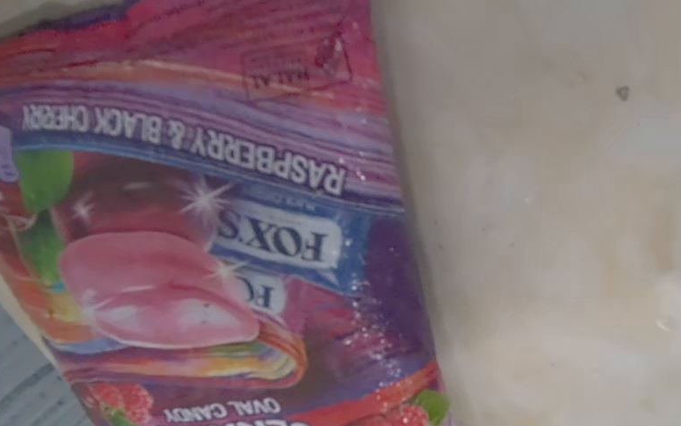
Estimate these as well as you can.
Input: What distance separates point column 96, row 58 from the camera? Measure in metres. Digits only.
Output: 0.137
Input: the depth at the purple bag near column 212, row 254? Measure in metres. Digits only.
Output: 0.134
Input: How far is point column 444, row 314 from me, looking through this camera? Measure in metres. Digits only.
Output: 0.143
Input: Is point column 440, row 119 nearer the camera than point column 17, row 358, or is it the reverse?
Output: point column 440, row 119
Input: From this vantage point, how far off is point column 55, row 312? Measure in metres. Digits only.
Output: 0.163
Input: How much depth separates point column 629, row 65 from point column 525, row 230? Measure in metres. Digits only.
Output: 0.022
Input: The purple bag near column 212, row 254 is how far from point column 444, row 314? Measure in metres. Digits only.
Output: 0.055
